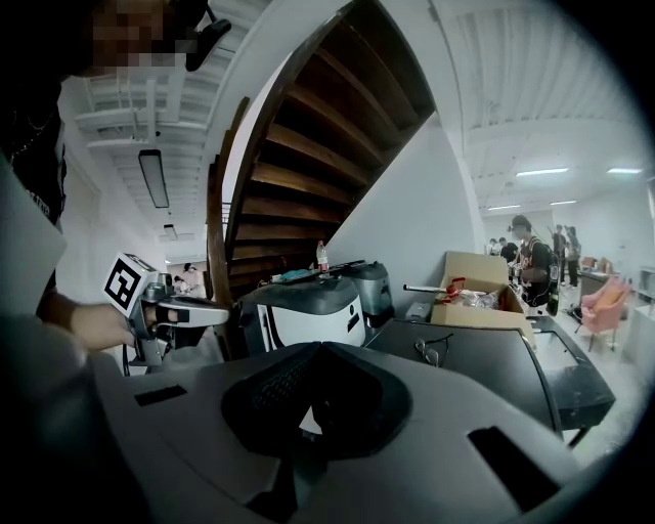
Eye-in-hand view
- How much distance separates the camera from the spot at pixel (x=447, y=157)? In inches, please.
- 42.1 inches.
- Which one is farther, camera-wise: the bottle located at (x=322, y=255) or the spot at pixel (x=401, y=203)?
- The spot at pixel (x=401, y=203).
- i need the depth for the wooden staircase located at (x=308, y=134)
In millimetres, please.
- 929 millimetres.
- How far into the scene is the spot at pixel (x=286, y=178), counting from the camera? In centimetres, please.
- 107.3 centimetres.
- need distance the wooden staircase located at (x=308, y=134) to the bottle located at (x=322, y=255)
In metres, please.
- 0.900 metres.
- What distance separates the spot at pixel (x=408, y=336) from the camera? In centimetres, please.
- 54.8 centimetres.
